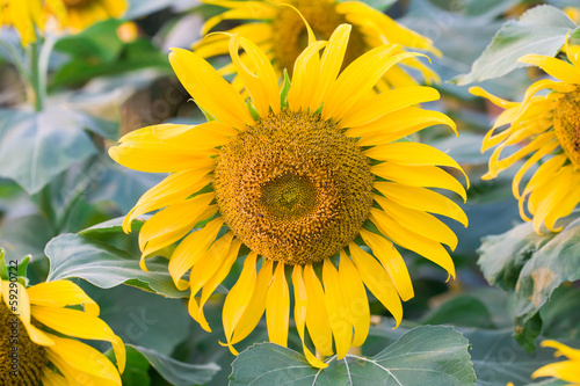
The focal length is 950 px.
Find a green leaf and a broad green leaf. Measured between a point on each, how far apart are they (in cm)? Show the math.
Green leaf: at (355, 370), depth ≈ 53.8 cm
Broad green leaf: at (106, 266), depth ≈ 54.8 cm
Difference in the image plane ≈ 15.4 cm
Depth difference = 54.8 - 53.8 = 1.0 cm
Distance = √(difference in the image plane² + depth difference²) = √(15.4² + 1.0²) = 15.4 cm
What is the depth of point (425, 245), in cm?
54.8
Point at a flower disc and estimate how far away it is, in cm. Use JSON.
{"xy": [294, 188], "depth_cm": 55.9}
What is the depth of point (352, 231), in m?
0.561
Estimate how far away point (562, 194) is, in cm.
57.2
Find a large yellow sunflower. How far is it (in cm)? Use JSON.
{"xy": [297, 191], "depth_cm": 55.8}
